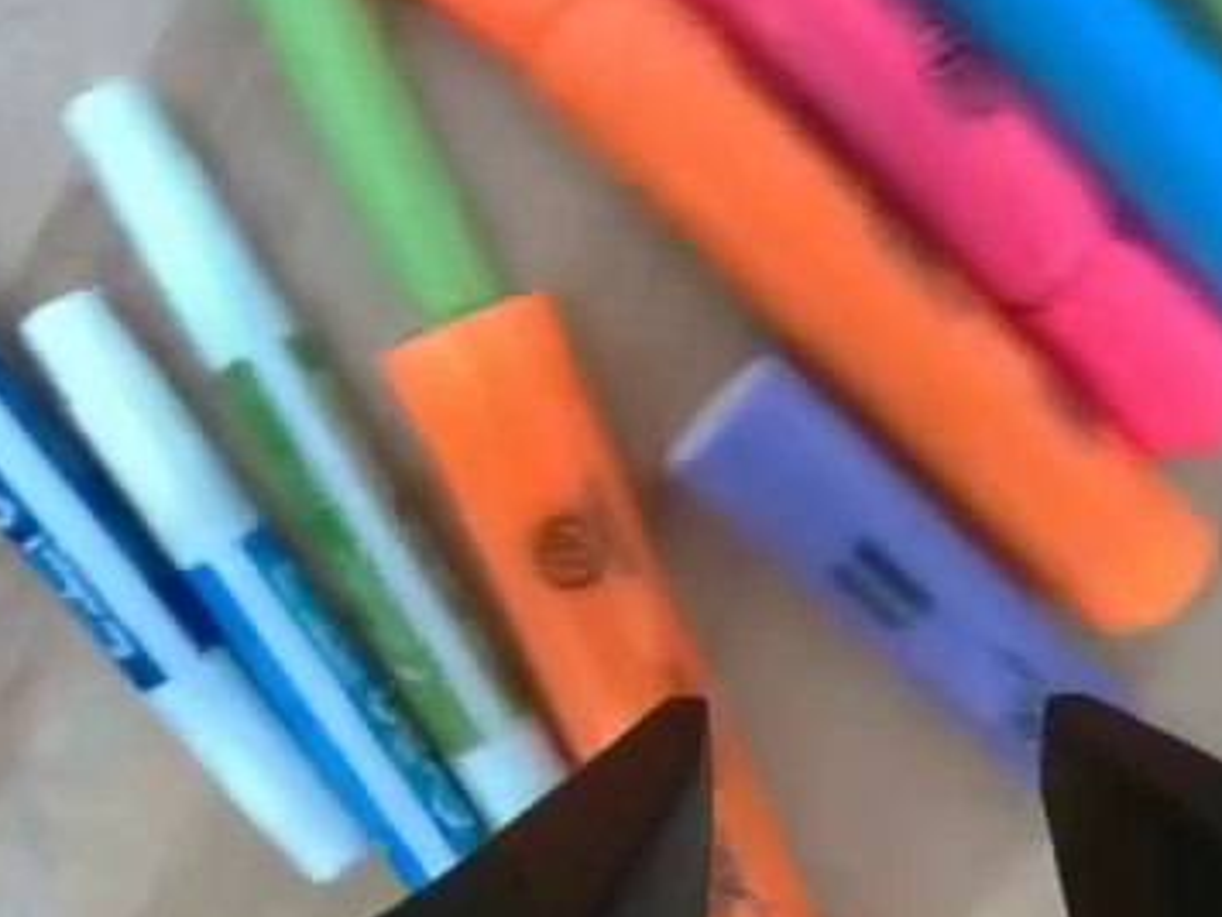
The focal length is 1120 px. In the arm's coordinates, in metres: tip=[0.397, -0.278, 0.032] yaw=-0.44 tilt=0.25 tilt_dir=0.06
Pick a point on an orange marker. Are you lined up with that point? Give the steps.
Orange marker: at (598, 654)
Going straight down, the gripper lands at: (774, 621)
Error right in the image ≈ -0.023 m
Error up in the image ≈ 0.000 m
Image right, in the arm's axes = (cos(yaw), sin(yaw)) = (cos(-0.44), sin(-0.44)) = (0.905, -0.426)
Image up, in the arm's axes = (-sin(yaw), cos(yaw)) = (0.426, 0.905)
Move = error right × image right + error up × image up = -0.023 × (0.905, -0.426) + 0.000 × (0.426, 0.905) = (-0.021, 0.010) m
Target = tip + move = (0.397, -0.278) + (-0.021, 0.010) = (0.376, -0.268) m
Length of the move = √((-0.021)² + 0.010²) = 0.023 m
Lined up (within 0.02 m)? 0.023 ≥ 0.02, so no
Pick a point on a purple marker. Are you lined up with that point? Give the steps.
Purple marker: at (877, 564)
Going straight down, the gripper lands at: (774, 621)
Error right in the image ≈ 0.011 m
Error up in the image ≈ 0.010 m
Image right, in the arm's axes = (cos(yaw), sin(yaw)) = (cos(-0.44), sin(-0.44)) = (0.905, -0.426)
Image up, in the arm's axes = (-sin(yaw), cos(yaw)) = (0.426, 0.905)
Move = error right × image right + error up × image up = 0.011 × (0.905, -0.426) + 0.010 × (0.426, 0.905) = (0.014, 0.004) m
Target = tip + move = (0.397, -0.278) + (0.014, 0.004) = (0.411, -0.274) m
Length of the move = √(0.014² + 0.004²) = 0.015 m
Lined up (within 0.02 m)? 0.015 < 0.02, so yes
